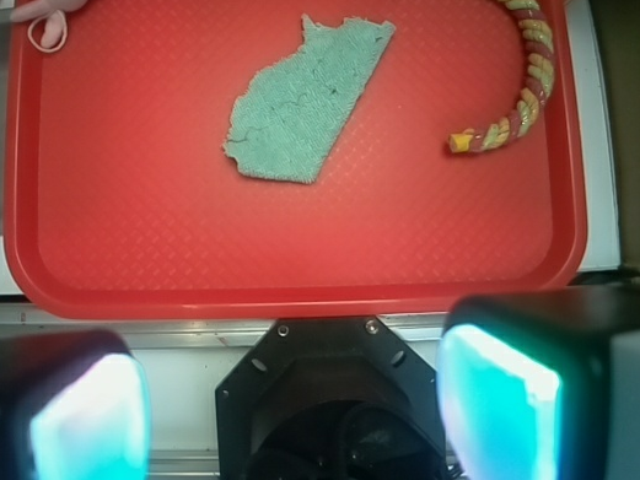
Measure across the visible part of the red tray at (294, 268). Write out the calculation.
Real span ≈ 41.4 cm
Edge pixels: (7, 115), (576, 115)
Span in the image = 576 − 7 = 569 px
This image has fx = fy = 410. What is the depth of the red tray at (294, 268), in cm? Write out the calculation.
Distance from the camera = focal length × real span ÷ span in the image = 410 × 41.4 ÷ 569 = 29.8 cm
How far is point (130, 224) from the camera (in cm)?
28.7
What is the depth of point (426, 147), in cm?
29.4
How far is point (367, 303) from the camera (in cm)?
27.3
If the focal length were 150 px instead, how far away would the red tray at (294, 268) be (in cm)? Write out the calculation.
Distance from the camera = focal length × real span ÷ span in the image = 150 × 41.4 ÷ 569 = 10.9 cm
